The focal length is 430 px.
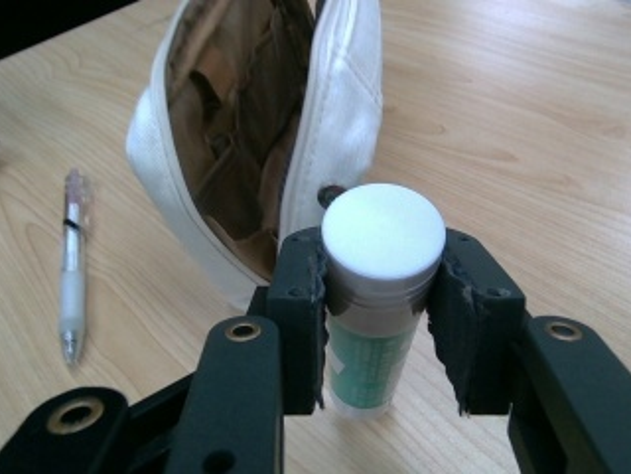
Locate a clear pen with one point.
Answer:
(73,267)

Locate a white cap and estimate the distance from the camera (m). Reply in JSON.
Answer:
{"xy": [381, 287], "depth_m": 0.083}

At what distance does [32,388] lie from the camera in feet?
0.670

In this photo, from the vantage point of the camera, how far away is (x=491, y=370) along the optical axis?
7.5 cm

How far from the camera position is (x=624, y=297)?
0.614ft

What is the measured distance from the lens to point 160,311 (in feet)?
0.725

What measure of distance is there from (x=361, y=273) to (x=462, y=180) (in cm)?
18.9

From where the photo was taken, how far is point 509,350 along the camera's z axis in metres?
0.073

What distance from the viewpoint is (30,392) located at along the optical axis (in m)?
0.203

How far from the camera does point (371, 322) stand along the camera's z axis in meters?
0.092

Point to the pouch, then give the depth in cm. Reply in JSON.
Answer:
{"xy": [251, 149], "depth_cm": 24.6}

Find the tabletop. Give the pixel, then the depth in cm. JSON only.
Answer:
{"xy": [594, 168], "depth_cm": 24.0}

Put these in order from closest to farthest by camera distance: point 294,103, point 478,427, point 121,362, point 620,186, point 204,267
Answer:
point 478,427
point 204,267
point 121,362
point 620,186
point 294,103

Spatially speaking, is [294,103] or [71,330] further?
[294,103]

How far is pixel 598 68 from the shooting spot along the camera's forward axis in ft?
0.996

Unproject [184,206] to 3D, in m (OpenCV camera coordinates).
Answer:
(-0.047, -0.011, 0.157)

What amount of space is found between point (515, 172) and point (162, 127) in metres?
0.196

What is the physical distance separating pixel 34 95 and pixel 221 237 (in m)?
0.331

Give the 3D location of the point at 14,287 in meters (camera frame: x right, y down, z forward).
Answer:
(-0.165, 0.028, 0.245)

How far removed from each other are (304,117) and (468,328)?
90mm

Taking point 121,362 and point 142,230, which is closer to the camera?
point 121,362
